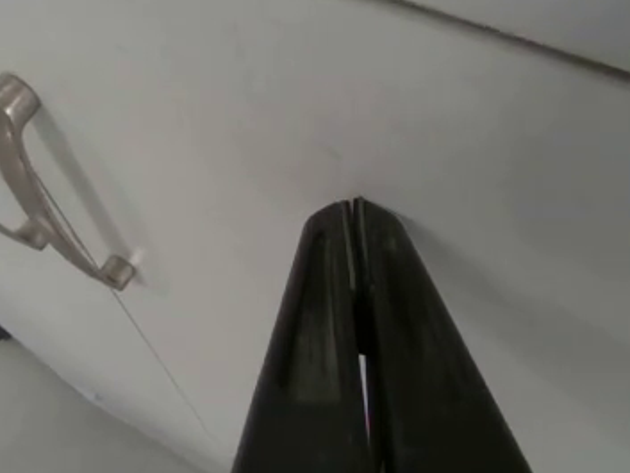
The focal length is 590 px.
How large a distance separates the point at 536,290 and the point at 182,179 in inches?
4.08

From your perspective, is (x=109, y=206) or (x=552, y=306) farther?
(x=109, y=206)

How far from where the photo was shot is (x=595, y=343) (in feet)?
0.442

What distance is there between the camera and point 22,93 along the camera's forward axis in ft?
0.581

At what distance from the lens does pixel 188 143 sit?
0.521 feet

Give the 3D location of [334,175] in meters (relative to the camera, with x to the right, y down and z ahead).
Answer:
(0.004, -0.014, 0.136)

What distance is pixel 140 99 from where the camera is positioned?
0.154 metres

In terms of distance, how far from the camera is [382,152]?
124 millimetres

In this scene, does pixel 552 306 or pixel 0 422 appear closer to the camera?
pixel 552 306

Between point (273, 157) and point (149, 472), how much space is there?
90.3 cm

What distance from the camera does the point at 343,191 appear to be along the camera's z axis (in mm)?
138

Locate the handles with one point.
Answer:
[11,165]

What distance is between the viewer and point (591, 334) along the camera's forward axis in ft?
0.437

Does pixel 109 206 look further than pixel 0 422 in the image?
No

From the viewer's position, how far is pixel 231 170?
0.517 feet

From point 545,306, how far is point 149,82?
0.110 meters

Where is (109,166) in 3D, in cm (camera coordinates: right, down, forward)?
(-6.8, -2.3, 19.2)

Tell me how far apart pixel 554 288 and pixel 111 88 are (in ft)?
0.400
